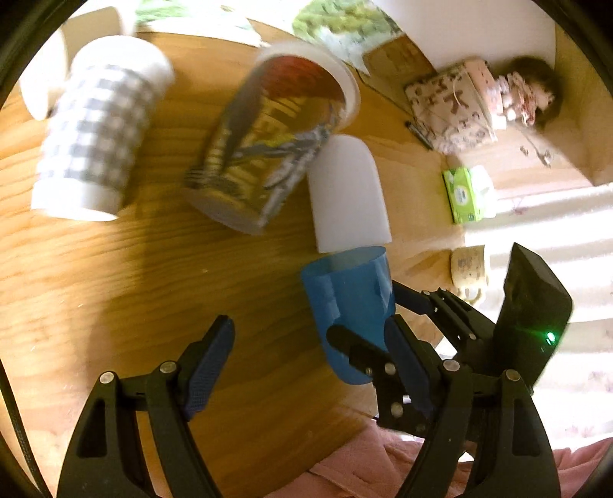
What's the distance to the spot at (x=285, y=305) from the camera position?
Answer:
17.8 centimeters.
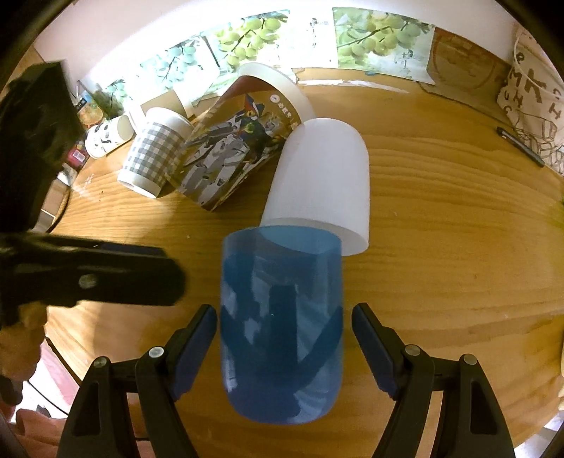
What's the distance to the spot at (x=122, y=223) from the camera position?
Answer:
21.4 centimeters.
